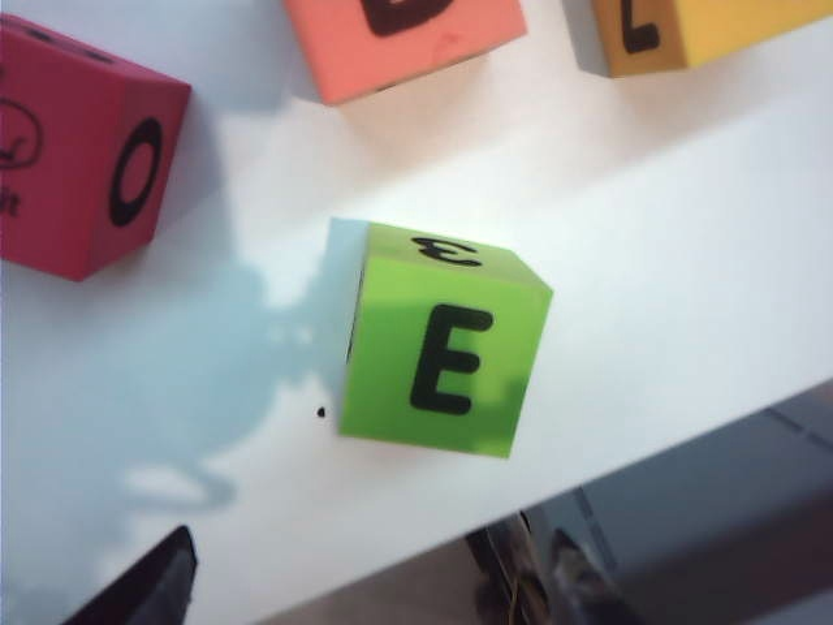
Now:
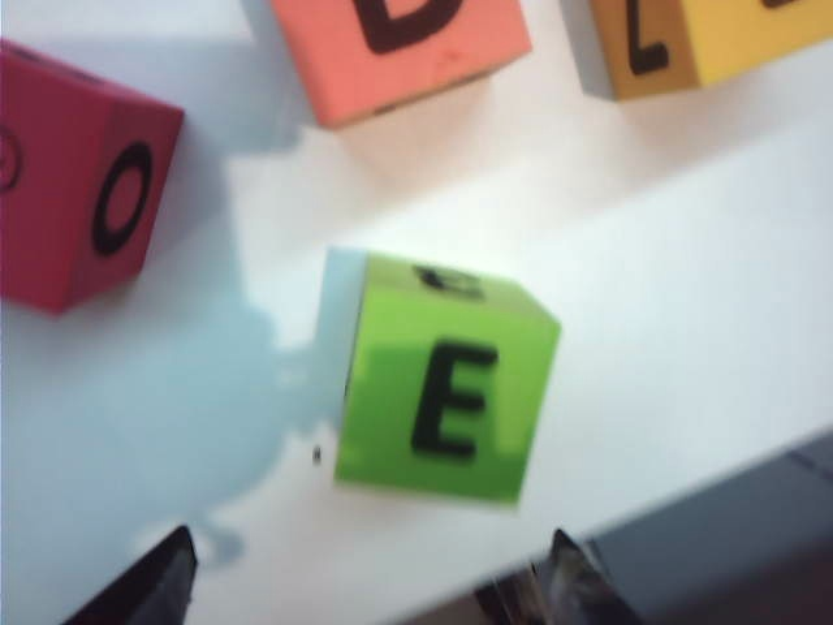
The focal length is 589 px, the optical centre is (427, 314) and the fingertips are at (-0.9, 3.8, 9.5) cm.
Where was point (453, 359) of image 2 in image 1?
[450, 323]
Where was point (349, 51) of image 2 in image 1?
[352, 33]
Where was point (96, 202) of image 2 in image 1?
[112, 176]
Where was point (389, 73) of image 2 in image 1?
[390, 54]
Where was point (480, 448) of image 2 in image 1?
[476, 404]
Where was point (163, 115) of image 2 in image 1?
[171, 92]
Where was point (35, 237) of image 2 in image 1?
[56, 210]
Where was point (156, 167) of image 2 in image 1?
[166, 141]
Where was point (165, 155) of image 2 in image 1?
[174, 130]
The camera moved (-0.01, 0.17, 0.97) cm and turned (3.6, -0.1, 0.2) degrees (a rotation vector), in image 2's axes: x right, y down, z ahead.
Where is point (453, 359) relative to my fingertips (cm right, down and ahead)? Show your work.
Match in image 1: (450, 323)
Lens distortion: small
With the camera's turn undone = (450, 323) rotated by (-3.6, 0.1, -0.2) degrees = (451, 360)
Shift in x = 451 - 453 = -2 px, too small to triangulate
Depth: about 14.4 cm
Right of the camera = (x - centre x) * depth / focal length = (453 - 427) * 14.4 / 589 = 0.6 cm
Down from the camera = (y - centre y) * depth / focal length = (359 - 314) * 14.4 / 589 = 1.1 cm
From the fingertips = (right, down, depth) - fingertips = (0.6, 1.1, 14.4) - (-0.9, 3.8, 9.5) = (1.5, -2.7, 4.9) cm
If I closed now, would that point be between the fingertips? no
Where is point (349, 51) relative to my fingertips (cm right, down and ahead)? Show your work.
Match in image 1: (352, 33)
Lens distortion: small
With the camera's turn undone = (352, 33) rotated by (-3.6, 0.1, -0.2) degrees = (354, 77)
Shift in y = 77 - 51 = 26 px
Pixels from centre = 77 - 314 = -237 px
Depth = (focal length * move down - pixels from centre * move ahead) / shift = (589 * 0.17 - (-237) * 0.97) / 26 = (100.13 - (-229.89)) / 26 = 330.02 / 26 = 12.7 cm
Right of the camera = (x - centre x) * depth / focal length = (349 - 427) * 12.7 / 589 = -1.7 cm
Down from the camera = (y - centre y) * depth / focal length = (51 - 314) * 12.7 / 589 = -5.7 cm
From the fingertips = (right, down, depth) - fingertips = (-1.7, -5.7, 12.7) - (-0.9, 3.8, 9.5) = (-0.8, -9.5, 3.2) cm
If I closed now, would that point be between the fingertips? no
